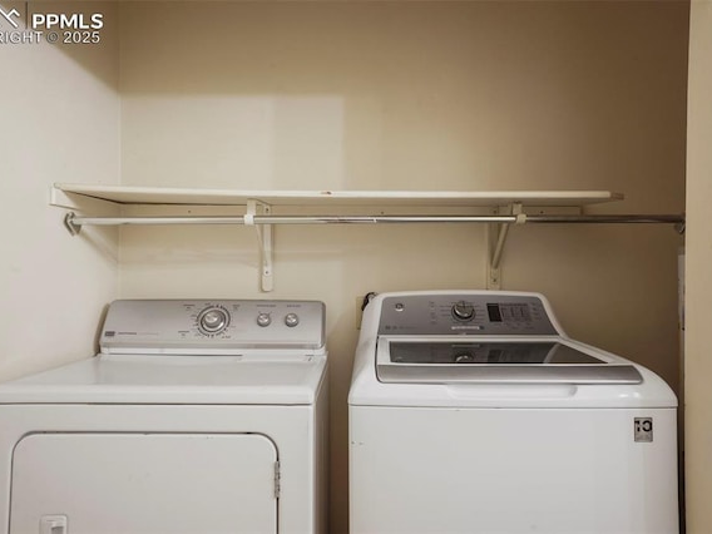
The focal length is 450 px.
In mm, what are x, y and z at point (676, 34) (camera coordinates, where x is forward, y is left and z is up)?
(1692, -1185, 861)

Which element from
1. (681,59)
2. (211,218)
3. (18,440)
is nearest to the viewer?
(18,440)

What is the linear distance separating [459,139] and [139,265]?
50.8 inches

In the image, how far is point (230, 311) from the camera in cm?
148

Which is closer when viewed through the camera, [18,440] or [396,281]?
[18,440]

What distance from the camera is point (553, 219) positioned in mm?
1441

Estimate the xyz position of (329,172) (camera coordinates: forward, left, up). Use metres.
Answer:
(1.68, 0.10, 0.35)

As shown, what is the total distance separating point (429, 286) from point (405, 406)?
2.51 feet

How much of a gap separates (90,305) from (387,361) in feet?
3.41

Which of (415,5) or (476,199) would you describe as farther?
(415,5)

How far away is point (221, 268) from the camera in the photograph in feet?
5.55

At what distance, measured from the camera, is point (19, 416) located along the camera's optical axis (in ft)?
3.21

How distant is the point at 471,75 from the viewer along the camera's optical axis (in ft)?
5.57

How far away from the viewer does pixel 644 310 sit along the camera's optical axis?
169 cm

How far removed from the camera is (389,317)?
147cm

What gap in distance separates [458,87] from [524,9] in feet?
1.26

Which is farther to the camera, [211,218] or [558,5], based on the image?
[558,5]

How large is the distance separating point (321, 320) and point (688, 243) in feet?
3.28

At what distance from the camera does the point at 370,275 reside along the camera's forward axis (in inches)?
66.7

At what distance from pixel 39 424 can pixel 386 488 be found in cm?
77

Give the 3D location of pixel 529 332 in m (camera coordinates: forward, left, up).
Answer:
(1.43, -0.55, -0.21)

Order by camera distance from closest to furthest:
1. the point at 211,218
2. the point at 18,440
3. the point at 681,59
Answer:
1. the point at 18,440
2. the point at 211,218
3. the point at 681,59

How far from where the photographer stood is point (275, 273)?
1688 mm
